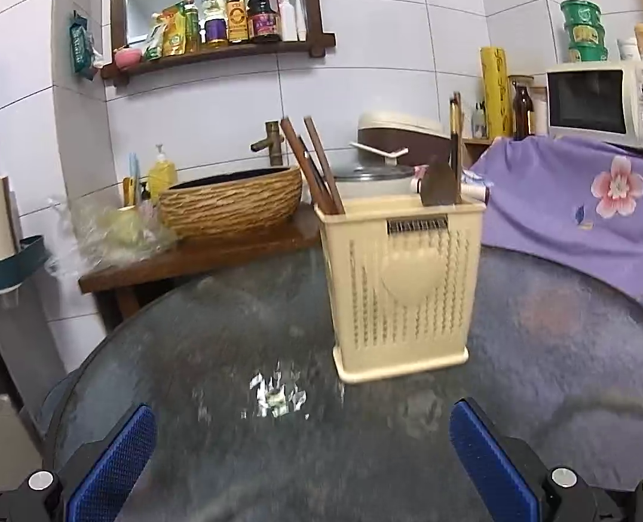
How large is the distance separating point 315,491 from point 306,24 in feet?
4.26

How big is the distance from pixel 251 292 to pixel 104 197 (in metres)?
0.72

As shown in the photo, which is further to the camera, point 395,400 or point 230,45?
point 230,45

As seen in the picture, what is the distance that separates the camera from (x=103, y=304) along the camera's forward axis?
81.7 centimetres

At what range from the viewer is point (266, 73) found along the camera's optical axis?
1121 mm

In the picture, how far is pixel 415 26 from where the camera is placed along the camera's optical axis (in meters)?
1.17

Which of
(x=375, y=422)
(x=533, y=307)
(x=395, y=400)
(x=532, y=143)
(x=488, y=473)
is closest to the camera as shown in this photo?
(x=488, y=473)

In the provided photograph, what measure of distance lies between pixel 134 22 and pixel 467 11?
1281 millimetres

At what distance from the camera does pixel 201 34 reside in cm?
96.4

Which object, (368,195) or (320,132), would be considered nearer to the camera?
(368,195)

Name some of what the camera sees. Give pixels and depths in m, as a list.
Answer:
- spoon [440,186]: 0.318 m
- cream utensil caddy [399,287]: 0.303 m

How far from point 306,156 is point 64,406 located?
1.193 feet

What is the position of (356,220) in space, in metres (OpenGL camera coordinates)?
(0.027, 0.031, -0.280)

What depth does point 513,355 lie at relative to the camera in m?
0.34

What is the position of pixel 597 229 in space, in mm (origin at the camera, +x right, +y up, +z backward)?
(665, 95, -697)

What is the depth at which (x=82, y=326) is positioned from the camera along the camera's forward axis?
81.5 centimetres

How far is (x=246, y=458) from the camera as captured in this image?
0.810ft

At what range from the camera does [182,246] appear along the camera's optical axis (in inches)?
33.59
